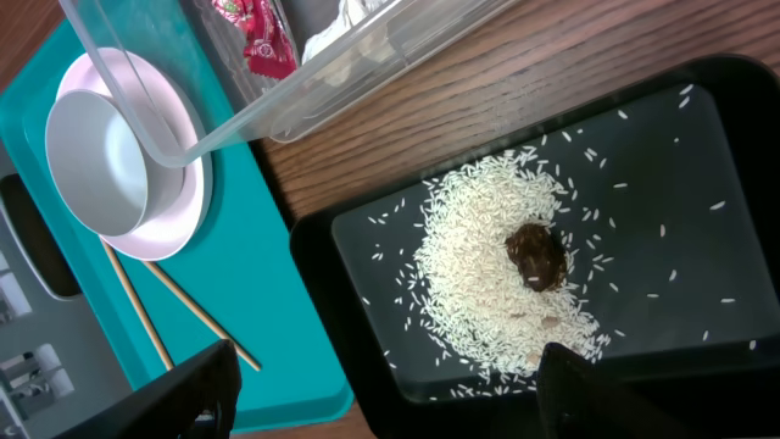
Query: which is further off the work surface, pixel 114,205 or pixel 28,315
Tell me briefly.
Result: Of pixel 114,205 and pixel 28,315, pixel 28,315 is higher.
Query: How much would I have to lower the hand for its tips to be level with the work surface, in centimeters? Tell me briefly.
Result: The fingertips are 18 centimeters off the work surface.
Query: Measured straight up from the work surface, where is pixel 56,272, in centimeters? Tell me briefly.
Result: Measured up from the work surface, pixel 56,272 is at 2 centimeters.
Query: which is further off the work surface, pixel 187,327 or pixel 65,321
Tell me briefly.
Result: Of pixel 187,327 and pixel 65,321, pixel 65,321 is higher.
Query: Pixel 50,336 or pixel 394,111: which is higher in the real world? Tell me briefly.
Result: Of pixel 50,336 and pixel 394,111, pixel 50,336 is higher.
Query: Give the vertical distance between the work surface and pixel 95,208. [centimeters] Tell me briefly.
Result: Relative to the work surface, the height of pixel 95,208 is 4 centimeters.
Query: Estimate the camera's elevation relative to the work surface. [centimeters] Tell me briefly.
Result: The camera is 26 centimeters above the work surface.
